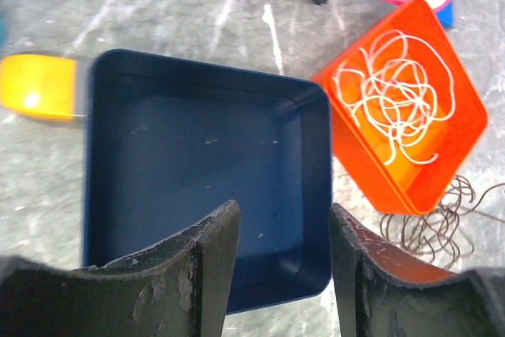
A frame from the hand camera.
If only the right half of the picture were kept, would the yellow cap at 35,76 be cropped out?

Yes

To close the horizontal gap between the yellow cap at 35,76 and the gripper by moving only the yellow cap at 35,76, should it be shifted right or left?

Right

